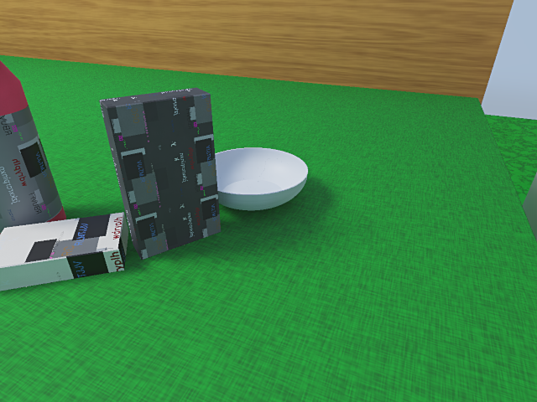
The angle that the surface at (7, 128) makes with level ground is 90°.
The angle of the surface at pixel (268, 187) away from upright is 90°.
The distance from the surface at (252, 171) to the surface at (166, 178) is 0.175 m.
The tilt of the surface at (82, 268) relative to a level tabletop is 90°.
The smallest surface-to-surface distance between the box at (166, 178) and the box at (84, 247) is 0.005 m.
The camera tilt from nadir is 60°.
